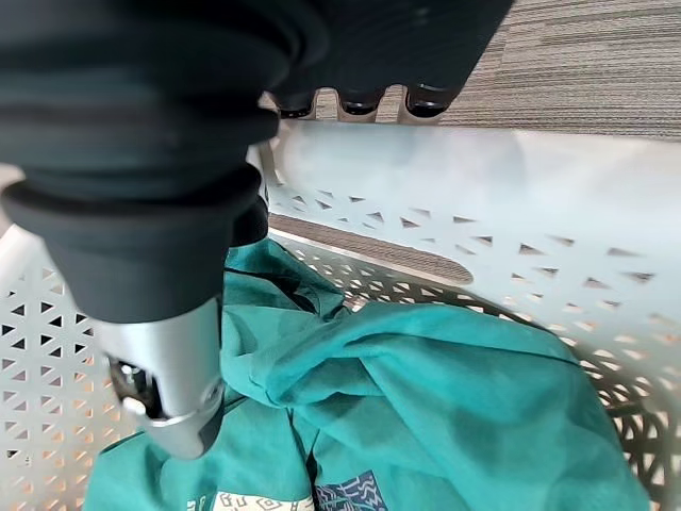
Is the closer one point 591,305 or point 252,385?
point 591,305

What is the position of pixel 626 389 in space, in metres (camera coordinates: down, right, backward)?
(0.052, 0.130, -0.143)

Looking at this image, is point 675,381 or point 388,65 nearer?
point 388,65

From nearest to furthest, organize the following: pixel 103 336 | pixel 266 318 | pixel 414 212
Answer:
pixel 103 336, pixel 414 212, pixel 266 318

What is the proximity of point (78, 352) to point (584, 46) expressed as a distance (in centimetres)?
99.2

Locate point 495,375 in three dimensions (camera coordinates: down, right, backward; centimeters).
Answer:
(4.1, 6.6, -12.9)

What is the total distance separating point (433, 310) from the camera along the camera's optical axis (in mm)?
139

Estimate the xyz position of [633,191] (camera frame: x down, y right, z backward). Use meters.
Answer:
(-0.017, 0.069, -0.075)

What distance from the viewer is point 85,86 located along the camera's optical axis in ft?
0.131

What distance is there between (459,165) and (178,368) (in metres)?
0.087

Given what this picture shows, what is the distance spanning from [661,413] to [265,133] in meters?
0.184

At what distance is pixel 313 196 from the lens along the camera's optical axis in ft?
0.410

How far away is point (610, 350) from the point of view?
12.7 cm

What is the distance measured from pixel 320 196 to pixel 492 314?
0.095 m

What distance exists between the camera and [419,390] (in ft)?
0.433

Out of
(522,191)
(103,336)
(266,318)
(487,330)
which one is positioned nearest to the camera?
(103,336)

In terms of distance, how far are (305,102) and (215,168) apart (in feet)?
0.213

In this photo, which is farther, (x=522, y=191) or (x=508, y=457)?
(x=508, y=457)

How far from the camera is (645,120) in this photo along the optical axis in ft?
1.944

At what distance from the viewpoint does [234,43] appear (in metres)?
0.046

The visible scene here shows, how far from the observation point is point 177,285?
60mm

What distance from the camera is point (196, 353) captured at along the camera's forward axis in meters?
0.074

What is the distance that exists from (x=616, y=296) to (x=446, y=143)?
68 mm
